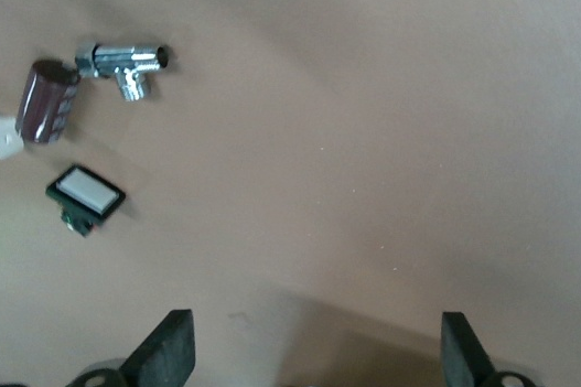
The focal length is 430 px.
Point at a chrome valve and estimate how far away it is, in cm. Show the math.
Location: (124, 65)
Endpoints: (77, 70), (151, 73)
Apparent size = √((151 − 77)² + (73 − 70)²) = 74 px
Actual size ≈ 4.8 cm
Distance from the camera = focal length × actual size ÷ apparent size = 430 × 4.8 ÷ 74 = 27.9 cm
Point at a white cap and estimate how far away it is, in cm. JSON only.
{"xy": [88, 196], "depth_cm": 34.6}
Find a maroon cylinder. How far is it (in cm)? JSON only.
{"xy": [46, 100], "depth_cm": 30.0}
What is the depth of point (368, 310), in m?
0.402
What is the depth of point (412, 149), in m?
0.310
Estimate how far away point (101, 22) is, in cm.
29.2
